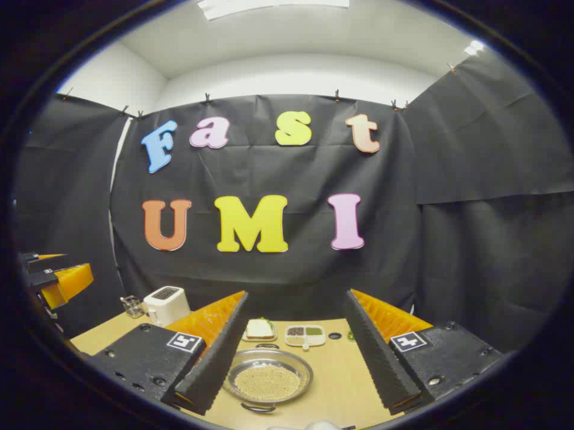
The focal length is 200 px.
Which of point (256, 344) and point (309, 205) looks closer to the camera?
point (256, 344)

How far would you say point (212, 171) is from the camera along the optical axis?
98.7 cm

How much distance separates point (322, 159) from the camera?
98.9 cm

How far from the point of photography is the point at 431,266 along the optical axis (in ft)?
2.39

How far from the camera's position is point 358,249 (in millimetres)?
920

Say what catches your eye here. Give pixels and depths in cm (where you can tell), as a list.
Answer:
- small divided dish (305, 334): 63.1 cm
- sandwich plate (259, 329): 64.4 cm
- wooden table (335, 382)
- small glass (132, 306)
- white toaster (167, 303): 58.4 cm
- shallow steel pot (268, 376)

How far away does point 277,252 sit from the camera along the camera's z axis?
932 millimetres

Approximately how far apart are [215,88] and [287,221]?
54.03 inches

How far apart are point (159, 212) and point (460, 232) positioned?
1461 millimetres

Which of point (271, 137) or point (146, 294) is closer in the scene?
point (146, 294)

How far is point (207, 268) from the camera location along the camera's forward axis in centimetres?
88.3

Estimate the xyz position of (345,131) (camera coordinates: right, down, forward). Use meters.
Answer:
(0.346, -0.568, 1.015)

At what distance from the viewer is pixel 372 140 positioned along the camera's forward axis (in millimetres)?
999

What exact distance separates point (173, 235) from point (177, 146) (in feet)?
1.89

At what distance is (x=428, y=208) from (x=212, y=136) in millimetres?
1312

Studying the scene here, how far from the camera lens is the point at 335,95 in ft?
3.66

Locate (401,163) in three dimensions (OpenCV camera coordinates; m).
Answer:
(0.664, -0.345, 0.947)
